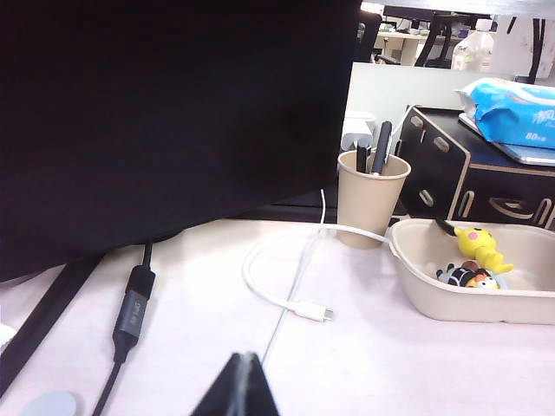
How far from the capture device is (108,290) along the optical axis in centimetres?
34.3

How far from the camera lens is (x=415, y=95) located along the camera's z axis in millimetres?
597

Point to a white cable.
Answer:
(308, 310)

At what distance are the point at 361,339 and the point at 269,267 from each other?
117mm

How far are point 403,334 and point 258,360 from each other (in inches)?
4.83

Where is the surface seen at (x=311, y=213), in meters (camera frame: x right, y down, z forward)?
(0.033, 0.006, 0.484)

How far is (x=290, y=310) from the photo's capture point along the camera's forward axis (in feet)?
1.11

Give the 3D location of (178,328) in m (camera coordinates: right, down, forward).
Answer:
(-0.084, 0.094, 0.312)

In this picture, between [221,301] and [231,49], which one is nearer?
[231,49]

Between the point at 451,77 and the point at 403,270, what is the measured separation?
1.235 feet

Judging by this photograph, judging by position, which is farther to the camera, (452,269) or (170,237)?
(170,237)

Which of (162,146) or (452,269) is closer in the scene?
(162,146)

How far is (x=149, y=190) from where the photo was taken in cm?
31.4

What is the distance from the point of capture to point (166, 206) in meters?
0.33

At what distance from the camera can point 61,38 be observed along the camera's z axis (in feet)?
0.75

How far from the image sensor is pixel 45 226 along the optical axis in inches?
10.88

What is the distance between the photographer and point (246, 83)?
32.5 centimetres

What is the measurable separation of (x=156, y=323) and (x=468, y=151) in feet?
1.10
